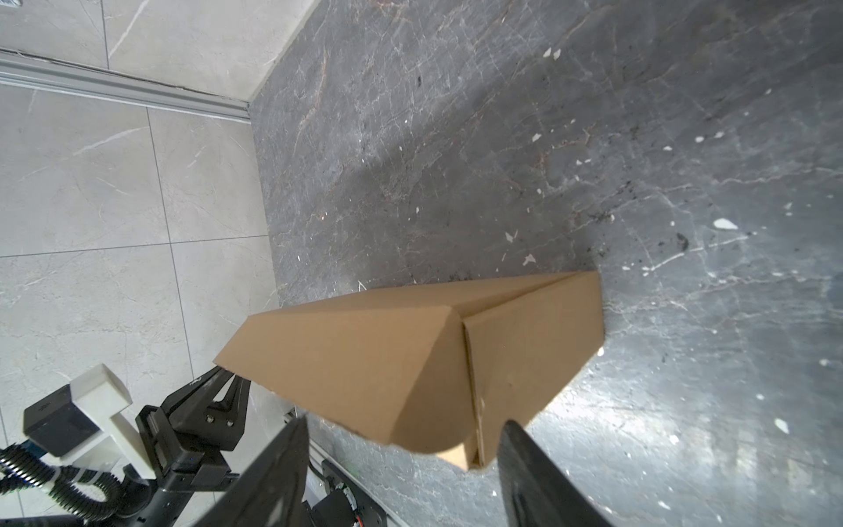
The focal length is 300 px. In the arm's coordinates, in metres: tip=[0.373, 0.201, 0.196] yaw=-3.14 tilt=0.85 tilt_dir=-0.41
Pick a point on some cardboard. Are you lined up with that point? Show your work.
Cardboard: pixel (417, 365)
Where the gripper would land if lowered vertically: (407, 432)
Offset right in the image ≈ -0.003 m
Offset up in the image ≈ 0.018 m
Image right, in the arm's axes = (cos(yaw), sin(yaw)) = (cos(-3.14), sin(-3.14)) = (-1.000, -0.002)
Image up, in the arm's axes = (-sin(yaw), cos(yaw)) = (0.002, -1.000)
Move = offset right · image right + offset up · image up = -0.003 · (-1.000, -0.002) + 0.018 · (0.002, -1.000) = (0.003, -0.018) m
New position = tip + move = (0.373, 0.201) + (0.003, -0.018) = (0.376, 0.183) m
Distance to move = √(0.003² + (-0.018)²) = 0.018 m
Lined up (within 0.02 m)? 0.018 < 0.02, so yes
